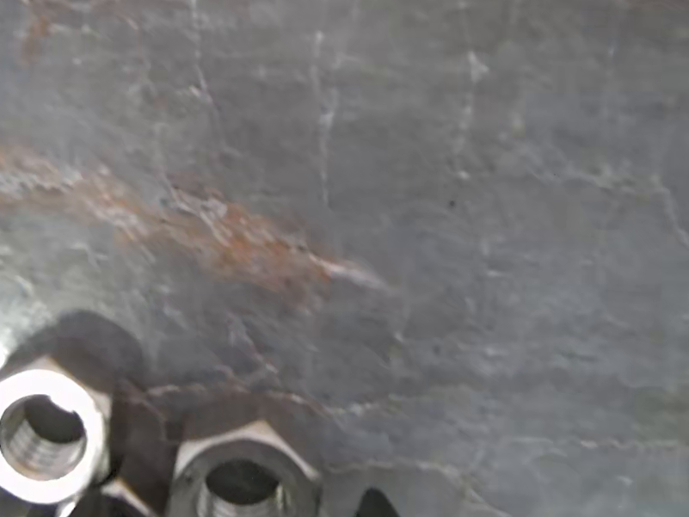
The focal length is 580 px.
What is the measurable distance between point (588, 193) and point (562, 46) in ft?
0.074

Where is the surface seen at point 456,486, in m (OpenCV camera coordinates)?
(0.018, 0.037, 0.113)

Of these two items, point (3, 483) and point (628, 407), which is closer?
point (3, 483)

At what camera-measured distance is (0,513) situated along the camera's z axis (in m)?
0.096

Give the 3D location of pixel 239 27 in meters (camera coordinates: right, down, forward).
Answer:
(-0.017, -0.034, 0.086)

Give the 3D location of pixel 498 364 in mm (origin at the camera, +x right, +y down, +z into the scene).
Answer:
(25, 16, 108)

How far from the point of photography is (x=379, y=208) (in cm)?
9.8

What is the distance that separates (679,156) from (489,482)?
60mm

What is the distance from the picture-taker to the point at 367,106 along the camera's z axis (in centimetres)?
9.3

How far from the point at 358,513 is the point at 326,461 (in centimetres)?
1.0

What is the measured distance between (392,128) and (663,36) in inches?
1.72

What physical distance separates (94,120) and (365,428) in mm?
67

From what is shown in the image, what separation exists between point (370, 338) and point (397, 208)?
21mm

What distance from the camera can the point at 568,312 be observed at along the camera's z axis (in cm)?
10.8

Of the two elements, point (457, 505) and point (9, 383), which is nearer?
point (9, 383)

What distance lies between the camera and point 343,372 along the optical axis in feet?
0.340

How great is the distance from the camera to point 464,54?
9.4 centimetres

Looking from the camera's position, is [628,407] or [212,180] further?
[628,407]

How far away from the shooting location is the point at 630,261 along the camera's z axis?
10.8 centimetres

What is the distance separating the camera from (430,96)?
0.312ft

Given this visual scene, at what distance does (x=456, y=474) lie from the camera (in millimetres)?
112
